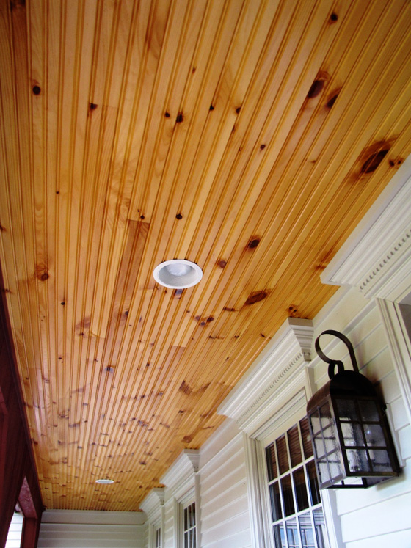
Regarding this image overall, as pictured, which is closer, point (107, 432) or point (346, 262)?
point (346, 262)

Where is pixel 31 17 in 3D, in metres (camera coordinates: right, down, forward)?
(-0.51, -0.74, 1.34)

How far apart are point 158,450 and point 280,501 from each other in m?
2.06

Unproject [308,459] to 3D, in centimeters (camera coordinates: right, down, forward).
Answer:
(63, 114, 283)

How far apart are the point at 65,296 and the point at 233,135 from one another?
132 cm

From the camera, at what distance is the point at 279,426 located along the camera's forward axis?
3.28 metres

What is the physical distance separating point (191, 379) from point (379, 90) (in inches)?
95.8

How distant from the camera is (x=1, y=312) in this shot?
8.27 feet

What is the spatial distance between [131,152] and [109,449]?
12.7ft

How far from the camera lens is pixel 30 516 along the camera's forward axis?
638 centimetres

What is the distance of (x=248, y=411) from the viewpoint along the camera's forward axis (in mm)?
3482

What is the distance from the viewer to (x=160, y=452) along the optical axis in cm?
499

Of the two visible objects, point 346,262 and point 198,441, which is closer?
point 346,262

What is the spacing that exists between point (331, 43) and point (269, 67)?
20 cm

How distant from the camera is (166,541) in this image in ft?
19.7

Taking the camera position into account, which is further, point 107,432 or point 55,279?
point 107,432

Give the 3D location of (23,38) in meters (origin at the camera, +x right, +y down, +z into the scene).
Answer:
(-0.55, -0.71, 1.38)

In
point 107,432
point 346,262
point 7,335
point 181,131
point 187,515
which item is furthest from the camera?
point 187,515

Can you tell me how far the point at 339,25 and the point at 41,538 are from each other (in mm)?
8178

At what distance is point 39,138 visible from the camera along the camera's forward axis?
1671 millimetres

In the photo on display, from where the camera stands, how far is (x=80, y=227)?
2055mm

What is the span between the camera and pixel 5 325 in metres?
2.65

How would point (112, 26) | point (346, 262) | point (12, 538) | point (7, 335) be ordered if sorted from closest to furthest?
1. point (112, 26)
2. point (346, 262)
3. point (7, 335)
4. point (12, 538)
